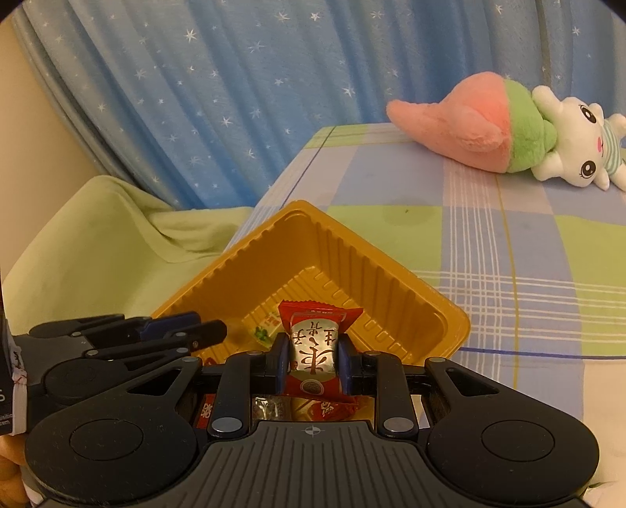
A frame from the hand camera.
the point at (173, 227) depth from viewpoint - 38.3 inches
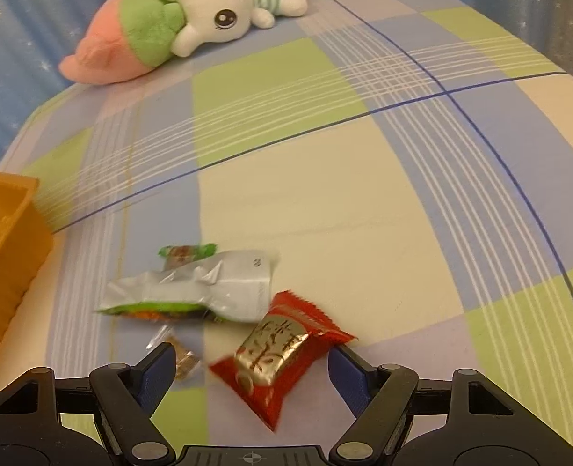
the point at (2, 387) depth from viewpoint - 8.3 inches
